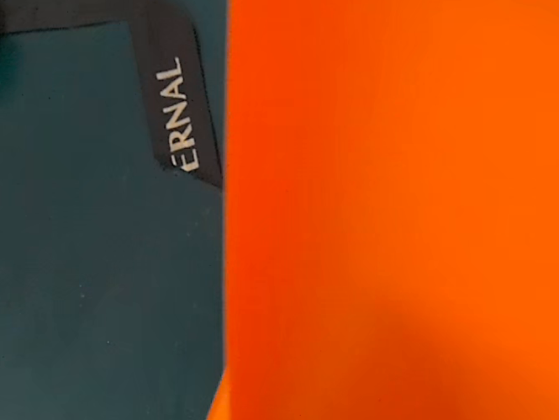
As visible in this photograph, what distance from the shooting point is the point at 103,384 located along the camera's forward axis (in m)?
0.196

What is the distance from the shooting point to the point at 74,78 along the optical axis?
0.250 meters

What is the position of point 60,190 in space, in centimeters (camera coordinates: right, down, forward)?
(-9.2, -0.7, 23.0)

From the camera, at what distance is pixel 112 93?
0.789 ft

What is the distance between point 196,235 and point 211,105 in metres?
0.050

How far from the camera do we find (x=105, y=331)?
0.202 metres

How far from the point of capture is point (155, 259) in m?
0.207

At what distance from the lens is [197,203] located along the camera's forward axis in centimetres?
21.0

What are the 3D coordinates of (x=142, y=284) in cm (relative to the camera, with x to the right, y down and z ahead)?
(-5.1, 2.6, 20.5)

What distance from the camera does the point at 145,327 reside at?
0.199 meters

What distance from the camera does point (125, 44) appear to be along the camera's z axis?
248mm

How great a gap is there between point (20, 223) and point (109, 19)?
95 mm

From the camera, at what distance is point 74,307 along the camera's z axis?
210 mm

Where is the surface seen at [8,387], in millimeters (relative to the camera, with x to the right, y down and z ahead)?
(-104, 64, 204)
